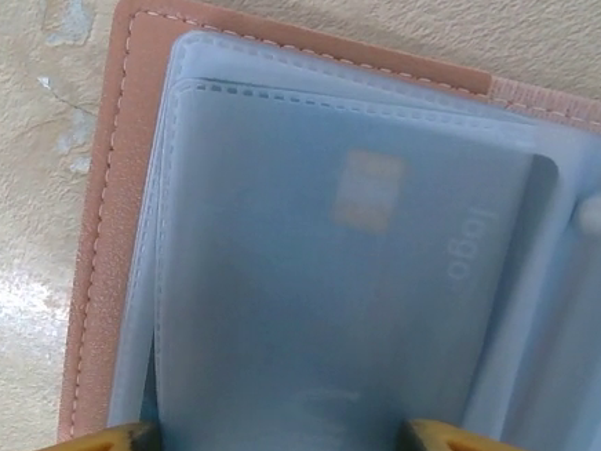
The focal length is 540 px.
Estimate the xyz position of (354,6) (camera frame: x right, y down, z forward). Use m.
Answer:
(0.008, -0.034, 0.087)

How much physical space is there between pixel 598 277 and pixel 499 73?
0.037m

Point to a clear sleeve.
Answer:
(252, 144)

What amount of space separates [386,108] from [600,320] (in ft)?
0.167

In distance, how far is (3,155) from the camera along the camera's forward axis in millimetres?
94

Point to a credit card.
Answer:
[377, 295]

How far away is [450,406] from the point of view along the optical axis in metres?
0.091

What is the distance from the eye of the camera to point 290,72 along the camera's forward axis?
0.079 meters

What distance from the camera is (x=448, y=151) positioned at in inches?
3.18

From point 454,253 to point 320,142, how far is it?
2.7cm

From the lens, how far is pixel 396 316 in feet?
0.282

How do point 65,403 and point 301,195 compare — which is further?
point 65,403

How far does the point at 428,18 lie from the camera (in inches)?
3.40

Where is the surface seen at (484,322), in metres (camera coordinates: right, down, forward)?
(0.030, 0.016, 0.089)

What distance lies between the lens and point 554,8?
8.5cm

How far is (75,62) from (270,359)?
0.059m

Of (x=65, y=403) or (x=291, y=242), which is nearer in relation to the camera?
(x=291, y=242)

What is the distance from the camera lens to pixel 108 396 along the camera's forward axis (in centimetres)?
10.3
